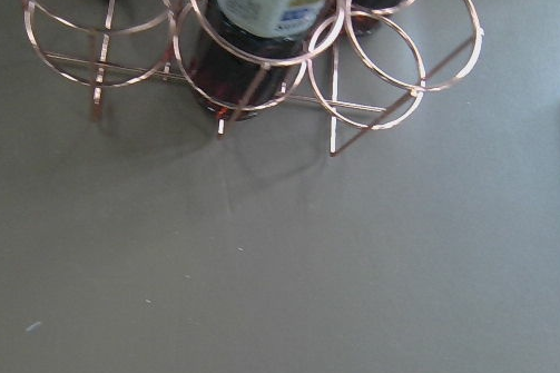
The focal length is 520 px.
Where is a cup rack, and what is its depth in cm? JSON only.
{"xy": [100, 68], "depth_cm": 36.7}
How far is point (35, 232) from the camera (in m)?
0.34
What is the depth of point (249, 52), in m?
0.29
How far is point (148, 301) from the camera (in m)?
0.35
